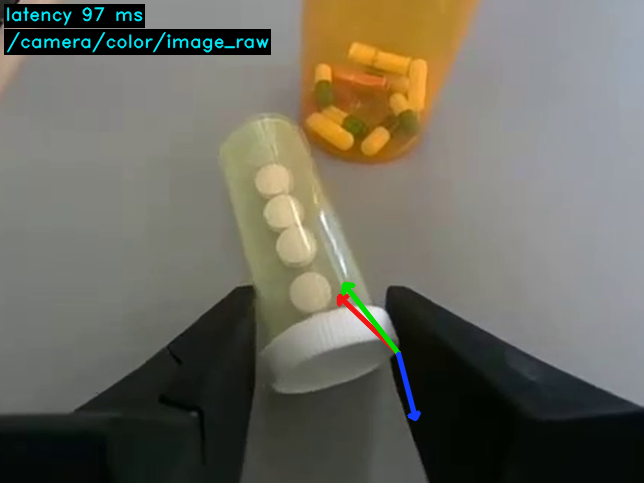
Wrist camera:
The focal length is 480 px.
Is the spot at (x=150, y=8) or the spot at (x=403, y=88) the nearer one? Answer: the spot at (x=403, y=88)
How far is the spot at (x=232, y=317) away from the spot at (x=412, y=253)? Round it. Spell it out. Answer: two inches
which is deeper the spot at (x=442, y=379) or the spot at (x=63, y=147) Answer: the spot at (x=63, y=147)
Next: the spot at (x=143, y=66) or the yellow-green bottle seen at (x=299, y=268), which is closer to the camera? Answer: the yellow-green bottle seen at (x=299, y=268)
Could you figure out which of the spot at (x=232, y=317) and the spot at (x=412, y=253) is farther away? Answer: the spot at (x=412, y=253)
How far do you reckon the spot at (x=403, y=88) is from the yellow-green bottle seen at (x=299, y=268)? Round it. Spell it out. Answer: two inches
